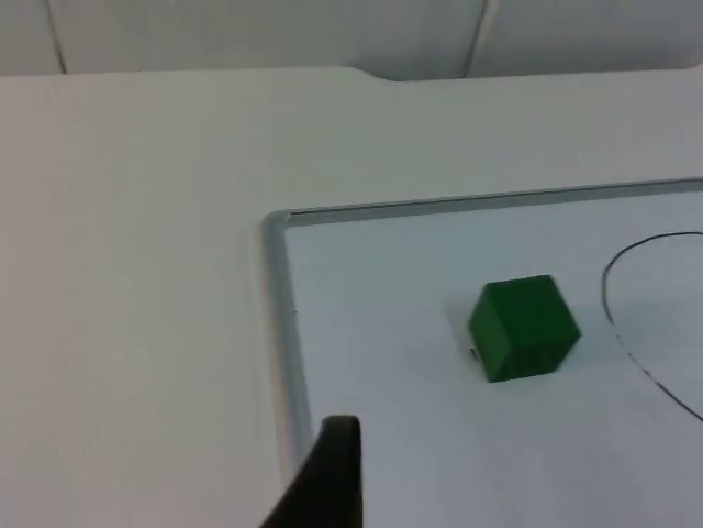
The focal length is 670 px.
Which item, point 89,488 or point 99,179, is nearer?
point 89,488

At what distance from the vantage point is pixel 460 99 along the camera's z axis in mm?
661

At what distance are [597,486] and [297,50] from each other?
47.7 centimetres

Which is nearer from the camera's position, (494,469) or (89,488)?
(89,488)

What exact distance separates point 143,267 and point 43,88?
0.235 metres

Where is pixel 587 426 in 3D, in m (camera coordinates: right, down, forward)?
(0.152, 0.098, 0.446)

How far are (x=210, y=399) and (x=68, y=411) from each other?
84 millimetres

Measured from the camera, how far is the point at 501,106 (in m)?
0.661

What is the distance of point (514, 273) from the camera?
0.523 meters

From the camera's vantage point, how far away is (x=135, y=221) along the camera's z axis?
52.1cm

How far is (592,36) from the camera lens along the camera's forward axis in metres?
0.727

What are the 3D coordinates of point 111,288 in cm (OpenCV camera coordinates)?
(-17.3, 0.9, 47.9)

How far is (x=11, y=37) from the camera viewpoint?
1.962ft

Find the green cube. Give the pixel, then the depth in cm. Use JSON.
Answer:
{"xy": [524, 328], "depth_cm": 42.6}

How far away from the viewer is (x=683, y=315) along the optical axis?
512mm

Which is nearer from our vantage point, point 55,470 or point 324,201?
point 55,470

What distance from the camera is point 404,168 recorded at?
0.591m

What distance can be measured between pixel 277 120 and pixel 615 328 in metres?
0.339
